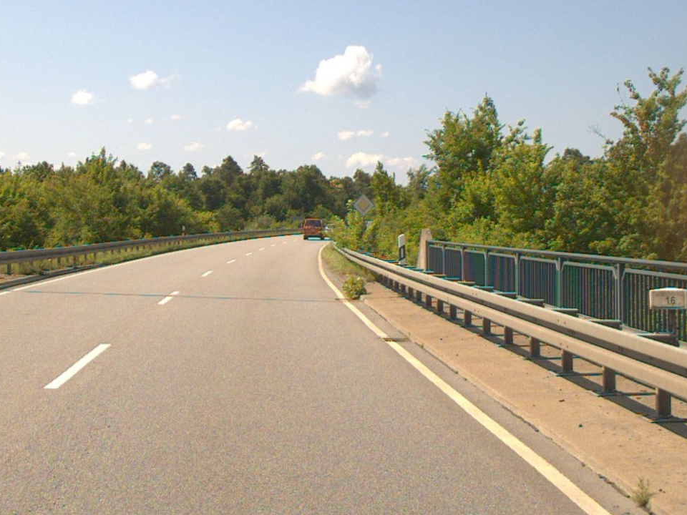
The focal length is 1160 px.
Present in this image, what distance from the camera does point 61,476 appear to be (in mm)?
7081

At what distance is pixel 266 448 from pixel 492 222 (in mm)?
30356

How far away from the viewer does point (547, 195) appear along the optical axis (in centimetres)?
3852

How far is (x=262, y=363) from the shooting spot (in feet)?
43.0

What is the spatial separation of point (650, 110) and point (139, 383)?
2370 centimetres

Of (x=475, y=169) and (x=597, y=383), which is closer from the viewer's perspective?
(x=597, y=383)

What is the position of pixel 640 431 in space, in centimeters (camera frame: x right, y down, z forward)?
(211, 118, 844)

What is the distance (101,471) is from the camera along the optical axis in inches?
283

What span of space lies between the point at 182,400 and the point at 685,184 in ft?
77.9

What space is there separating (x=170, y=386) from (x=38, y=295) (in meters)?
14.4

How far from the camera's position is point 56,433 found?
833cm

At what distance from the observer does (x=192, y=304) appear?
75.4ft

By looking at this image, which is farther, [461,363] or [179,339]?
[179,339]

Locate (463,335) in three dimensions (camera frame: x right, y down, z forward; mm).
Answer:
(1610, 996, 15827)

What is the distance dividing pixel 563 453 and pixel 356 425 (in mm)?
1641

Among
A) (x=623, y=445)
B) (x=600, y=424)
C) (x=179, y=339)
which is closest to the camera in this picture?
(x=623, y=445)

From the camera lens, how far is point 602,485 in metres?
7.13

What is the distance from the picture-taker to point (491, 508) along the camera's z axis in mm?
6477

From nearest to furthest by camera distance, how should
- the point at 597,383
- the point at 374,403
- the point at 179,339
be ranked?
the point at 374,403 < the point at 597,383 < the point at 179,339

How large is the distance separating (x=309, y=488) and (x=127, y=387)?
14.7 feet

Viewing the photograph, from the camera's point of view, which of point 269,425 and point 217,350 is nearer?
point 269,425

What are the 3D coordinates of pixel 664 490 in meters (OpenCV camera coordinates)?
(1.82, 1.26, 6.76)

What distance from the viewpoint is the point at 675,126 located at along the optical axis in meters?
31.7
